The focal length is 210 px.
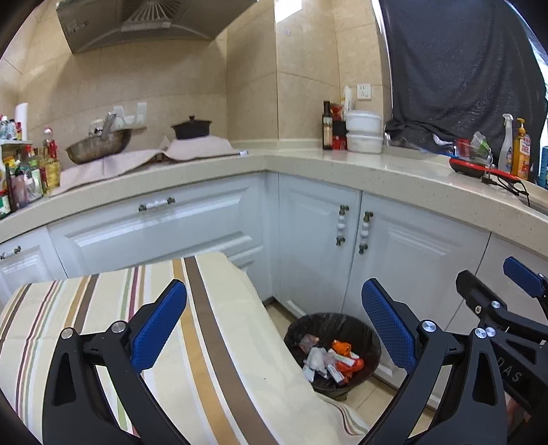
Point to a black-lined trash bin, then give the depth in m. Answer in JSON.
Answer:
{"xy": [365, 332], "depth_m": 0.545}

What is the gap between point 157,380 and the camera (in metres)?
0.205

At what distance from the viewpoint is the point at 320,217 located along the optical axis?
25.83 inches

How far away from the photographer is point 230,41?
953 millimetres

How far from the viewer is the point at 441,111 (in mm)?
667

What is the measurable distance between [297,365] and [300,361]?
1.013 feet

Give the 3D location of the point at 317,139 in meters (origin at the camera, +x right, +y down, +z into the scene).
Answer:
(0.218, -0.420, 1.013)

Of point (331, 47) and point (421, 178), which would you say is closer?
point (421, 178)

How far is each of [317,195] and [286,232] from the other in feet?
0.757

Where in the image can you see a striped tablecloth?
[83,310]

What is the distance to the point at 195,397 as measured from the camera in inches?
7.59

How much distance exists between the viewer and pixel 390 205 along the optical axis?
1.490ft

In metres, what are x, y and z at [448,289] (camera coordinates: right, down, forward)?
(0.406, 0.157, 0.360)

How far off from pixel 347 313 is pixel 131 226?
759 millimetres

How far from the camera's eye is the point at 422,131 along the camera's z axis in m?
0.723

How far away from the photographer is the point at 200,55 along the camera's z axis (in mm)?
938

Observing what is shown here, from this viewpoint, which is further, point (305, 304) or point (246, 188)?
point (305, 304)

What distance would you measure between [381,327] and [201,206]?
2.246 feet

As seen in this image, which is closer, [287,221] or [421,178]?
[421,178]
